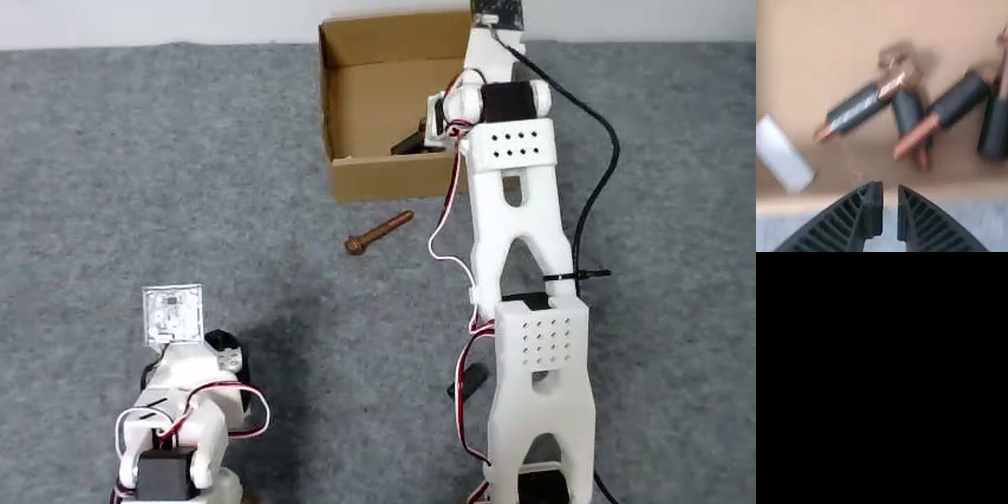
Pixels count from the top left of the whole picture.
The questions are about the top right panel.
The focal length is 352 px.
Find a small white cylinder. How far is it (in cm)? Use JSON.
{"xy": [781, 152], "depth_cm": 21.9}
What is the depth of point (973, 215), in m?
0.21
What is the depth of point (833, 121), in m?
0.21
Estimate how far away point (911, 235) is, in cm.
10.5
